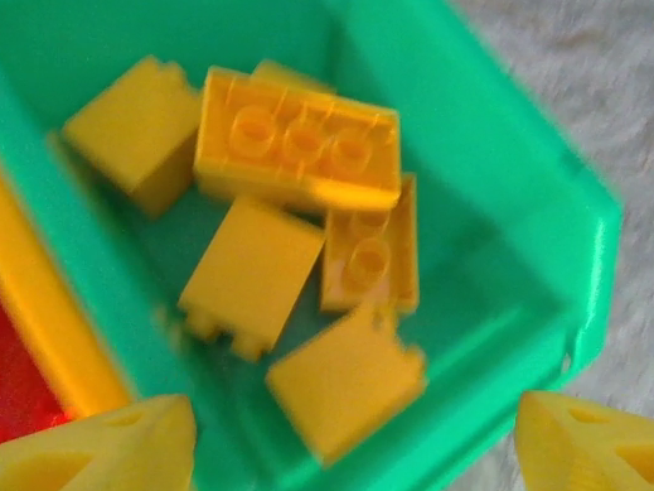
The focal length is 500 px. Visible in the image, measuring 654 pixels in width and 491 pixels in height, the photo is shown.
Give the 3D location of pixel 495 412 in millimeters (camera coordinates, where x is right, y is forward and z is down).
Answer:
(51, 147, 50)

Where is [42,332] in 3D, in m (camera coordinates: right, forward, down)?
(-0.058, 0.102, 0.018)

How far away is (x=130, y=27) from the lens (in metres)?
0.154

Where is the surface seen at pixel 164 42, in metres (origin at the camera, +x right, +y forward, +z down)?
(-0.054, 0.166, -0.068)

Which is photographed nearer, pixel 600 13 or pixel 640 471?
pixel 640 471

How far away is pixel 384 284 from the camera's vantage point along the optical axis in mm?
165

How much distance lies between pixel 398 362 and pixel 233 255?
0.197ft

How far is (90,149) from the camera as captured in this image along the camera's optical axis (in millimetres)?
159

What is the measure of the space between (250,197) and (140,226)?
0.162 feet

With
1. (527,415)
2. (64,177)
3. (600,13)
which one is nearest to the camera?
(527,415)

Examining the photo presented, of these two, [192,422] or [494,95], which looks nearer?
[192,422]

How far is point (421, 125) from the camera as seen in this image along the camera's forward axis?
0.518 ft

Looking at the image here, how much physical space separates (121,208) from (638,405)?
8.17 inches

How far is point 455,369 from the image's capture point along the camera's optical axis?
15.4cm

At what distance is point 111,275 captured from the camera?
0.107 metres

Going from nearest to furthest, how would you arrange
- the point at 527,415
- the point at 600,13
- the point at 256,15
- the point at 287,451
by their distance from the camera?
the point at 527,415, the point at 287,451, the point at 256,15, the point at 600,13

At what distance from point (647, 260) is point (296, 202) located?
0.155m

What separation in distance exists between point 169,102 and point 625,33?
0.729ft

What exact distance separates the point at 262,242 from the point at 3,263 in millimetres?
70

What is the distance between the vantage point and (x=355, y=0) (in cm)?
15.3

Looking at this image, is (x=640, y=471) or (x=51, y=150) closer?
(x=640, y=471)

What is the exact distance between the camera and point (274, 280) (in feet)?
0.501

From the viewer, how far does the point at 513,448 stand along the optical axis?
0.591 feet
